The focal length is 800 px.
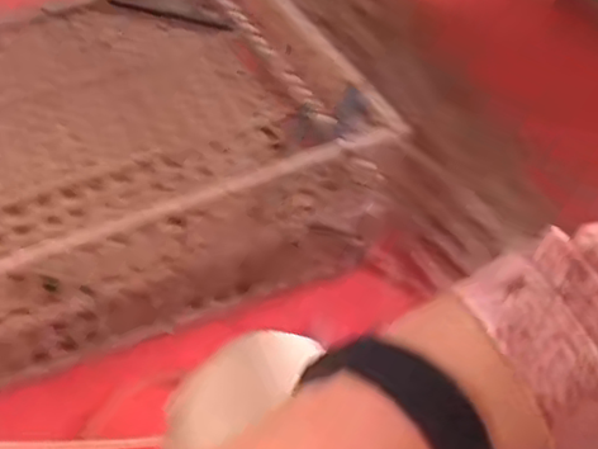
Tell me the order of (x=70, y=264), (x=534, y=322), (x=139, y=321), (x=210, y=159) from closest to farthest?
(x=534, y=322)
(x=70, y=264)
(x=139, y=321)
(x=210, y=159)

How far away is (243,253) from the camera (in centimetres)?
117.7

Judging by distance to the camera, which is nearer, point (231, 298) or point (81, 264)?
point (81, 264)

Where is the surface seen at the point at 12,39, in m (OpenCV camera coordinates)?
(-0.472, -0.304, 1.257)

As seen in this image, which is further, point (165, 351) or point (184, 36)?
point (184, 36)

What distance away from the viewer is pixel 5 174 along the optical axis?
114.2 centimetres

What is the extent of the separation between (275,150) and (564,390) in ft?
3.39

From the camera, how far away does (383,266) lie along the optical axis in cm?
133.3

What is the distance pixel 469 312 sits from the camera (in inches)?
12.11

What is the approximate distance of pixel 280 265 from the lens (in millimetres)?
1251

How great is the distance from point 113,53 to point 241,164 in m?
0.31

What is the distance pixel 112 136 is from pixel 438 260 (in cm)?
58.0

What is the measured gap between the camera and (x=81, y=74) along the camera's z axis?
1.32 m

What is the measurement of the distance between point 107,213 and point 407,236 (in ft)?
1.69

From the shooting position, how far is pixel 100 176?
45.41 inches

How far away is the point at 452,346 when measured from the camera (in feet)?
0.97

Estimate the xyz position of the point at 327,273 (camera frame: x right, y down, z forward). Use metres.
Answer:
(0.043, 0.077, 1.293)

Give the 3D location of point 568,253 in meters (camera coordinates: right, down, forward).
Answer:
(0.099, 0.010, 0.311)

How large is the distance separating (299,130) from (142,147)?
0.27m

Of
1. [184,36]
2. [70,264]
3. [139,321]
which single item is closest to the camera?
[70,264]

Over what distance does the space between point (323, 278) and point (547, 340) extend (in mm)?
1010

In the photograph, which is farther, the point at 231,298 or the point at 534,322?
the point at 231,298

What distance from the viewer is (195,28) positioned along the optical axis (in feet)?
4.94
